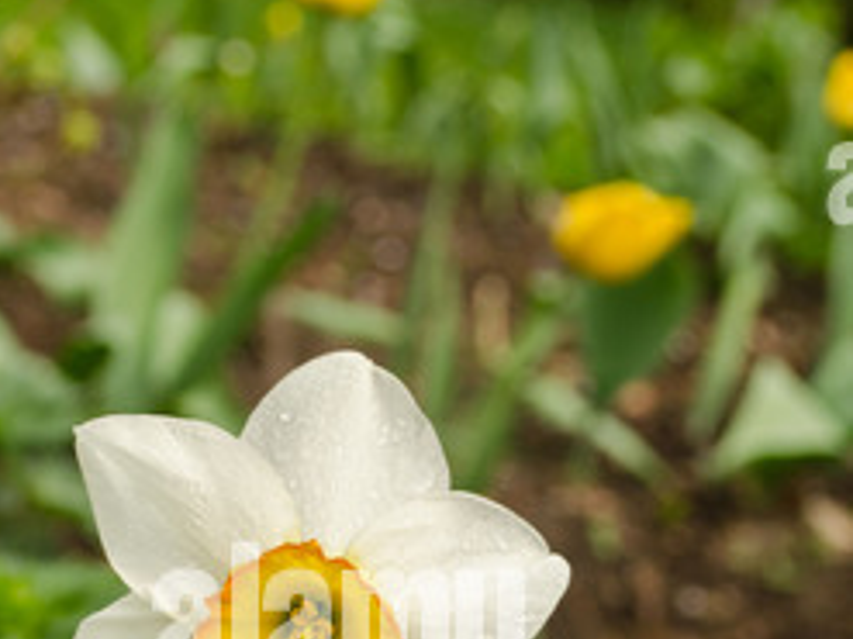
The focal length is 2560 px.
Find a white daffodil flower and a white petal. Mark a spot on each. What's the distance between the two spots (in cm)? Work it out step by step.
White daffodil flower: at (309, 609), depth ≈ 41.0 cm
White petal: at (177, 495), depth ≈ 41.2 cm
Difference in the image plane ≈ 2.8 cm
Depth difference = 41.2 − 41.0 = 0.2 cm
Distance = √(difference in the image plane² + depth difference²) = √(2.8² + 0.2²) = 2.8 cm
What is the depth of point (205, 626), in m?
0.406
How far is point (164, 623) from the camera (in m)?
0.414
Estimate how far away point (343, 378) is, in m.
0.415
